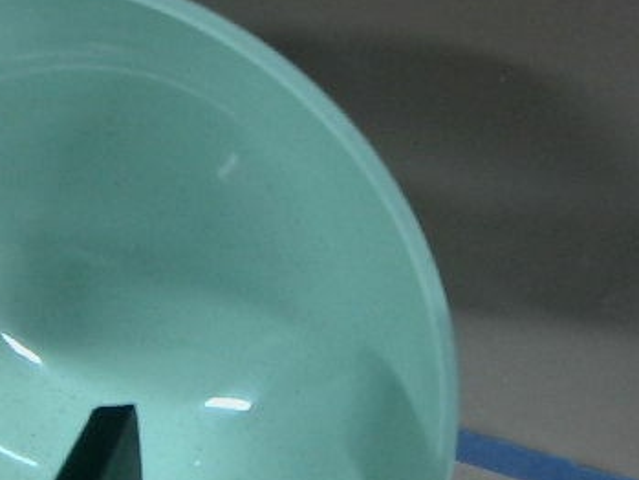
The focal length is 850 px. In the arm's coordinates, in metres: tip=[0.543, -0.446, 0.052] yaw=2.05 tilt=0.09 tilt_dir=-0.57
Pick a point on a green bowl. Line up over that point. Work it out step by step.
Green bowl: pixel (39, 195)
Going straight down, the gripper lands at: (393, 395)
Gap right in the picture ≈ -0.081 m
Gap up in the picture ≈ 0.035 m
Picture right, in the arm's axes = (cos(yaw), sin(yaw)) = (cos(2.05), sin(2.05)) = (-0.461, 0.887)
Picture up, in the arm's axes = (-sin(yaw), cos(yaw)) = (-0.887, -0.461)
Move = gap right · picture right + gap up · picture up = -0.081 · (-0.461, 0.887) + 0.035 · (-0.887, -0.461) = (0.006, -0.088) m
Target = tip + move = (0.543, -0.446) + (0.006, -0.088) = (0.549, -0.534) m
Distance to move = √(0.006² + (-0.088)²) = 0.088 m
Lined up to begin with (within 0.02 m)? 0.088 ≥ 0.02, so no
